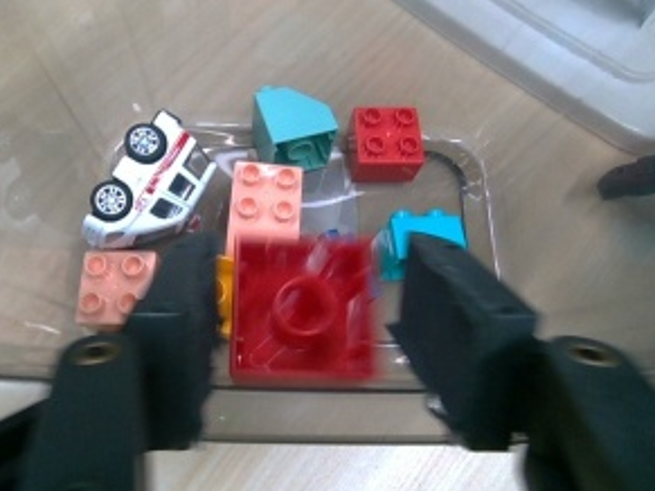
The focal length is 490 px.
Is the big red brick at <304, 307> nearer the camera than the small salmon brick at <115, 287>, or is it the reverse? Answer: the big red brick
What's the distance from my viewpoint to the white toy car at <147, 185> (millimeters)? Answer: 201 mm
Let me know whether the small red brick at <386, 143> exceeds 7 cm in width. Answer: no
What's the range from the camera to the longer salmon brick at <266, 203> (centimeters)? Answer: 22 cm
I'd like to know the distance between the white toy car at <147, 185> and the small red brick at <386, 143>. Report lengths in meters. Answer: 0.11 m
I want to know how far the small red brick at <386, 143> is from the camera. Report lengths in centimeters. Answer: 23 cm
